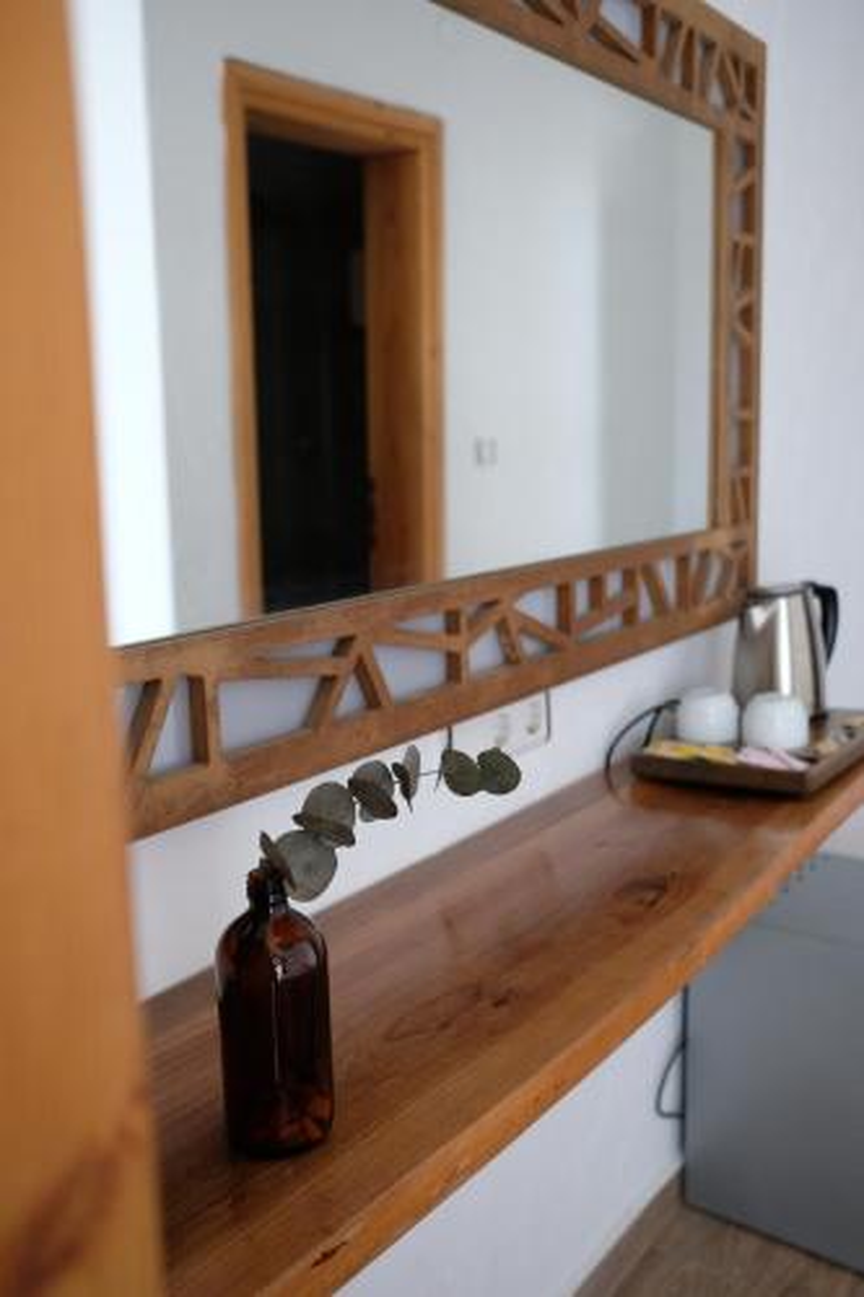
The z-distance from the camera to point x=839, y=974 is 242 cm.
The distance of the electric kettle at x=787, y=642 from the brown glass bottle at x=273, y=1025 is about 112 cm.
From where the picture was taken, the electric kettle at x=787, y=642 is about 237 cm away.
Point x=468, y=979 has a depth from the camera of 169 cm.
